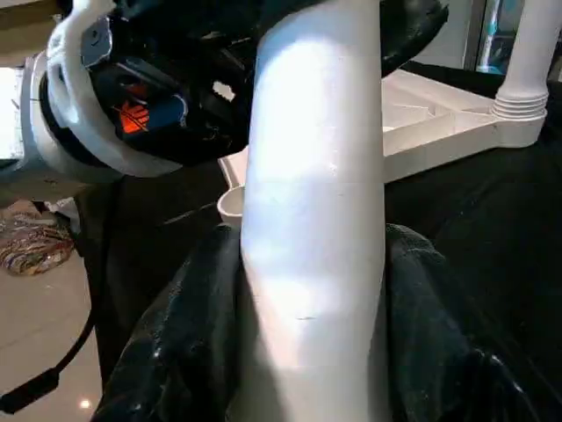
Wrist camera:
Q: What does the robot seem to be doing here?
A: It seems to be handling a white tubular part, perhaps to assemble or take apart a white plastic frame.
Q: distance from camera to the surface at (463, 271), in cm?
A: 27 cm.
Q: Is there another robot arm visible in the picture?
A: Yes, part of a white and black robot arm is visible at the upper left.
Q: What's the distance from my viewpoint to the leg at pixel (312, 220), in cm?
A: 8 cm or so.
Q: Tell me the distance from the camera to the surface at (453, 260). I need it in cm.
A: Depth: 28 cm.
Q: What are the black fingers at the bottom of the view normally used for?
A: Gripping and holding objects.
